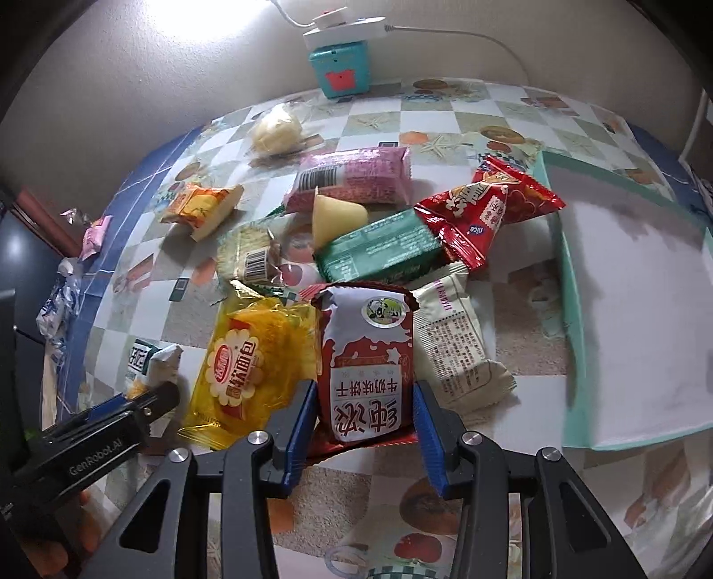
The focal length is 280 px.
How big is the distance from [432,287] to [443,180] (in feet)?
0.399

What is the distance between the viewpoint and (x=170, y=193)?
0.305 metres

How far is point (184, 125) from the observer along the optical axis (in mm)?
407

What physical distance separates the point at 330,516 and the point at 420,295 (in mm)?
139

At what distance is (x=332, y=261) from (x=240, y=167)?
231mm

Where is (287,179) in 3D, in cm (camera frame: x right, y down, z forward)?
(-7.4, -13.6, 24.7)

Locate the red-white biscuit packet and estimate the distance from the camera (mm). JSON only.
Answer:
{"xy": [366, 356], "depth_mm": 106}

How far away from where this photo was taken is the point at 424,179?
21.3 cm

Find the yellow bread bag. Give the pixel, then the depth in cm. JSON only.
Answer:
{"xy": [247, 364], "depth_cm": 13.1}

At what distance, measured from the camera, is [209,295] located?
20.5cm

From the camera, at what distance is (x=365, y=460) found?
0.138 metres

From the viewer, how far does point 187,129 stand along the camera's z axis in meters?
0.418

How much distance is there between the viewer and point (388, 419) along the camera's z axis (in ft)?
0.337

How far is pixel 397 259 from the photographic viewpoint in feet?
0.502

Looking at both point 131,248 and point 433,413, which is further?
point 131,248

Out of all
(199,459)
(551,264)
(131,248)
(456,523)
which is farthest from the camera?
(131,248)

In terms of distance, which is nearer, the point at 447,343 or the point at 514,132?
the point at 447,343

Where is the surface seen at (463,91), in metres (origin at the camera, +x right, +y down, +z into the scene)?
(0.150, -0.326, 0.281)

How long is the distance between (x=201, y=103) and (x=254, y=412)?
60.3 cm
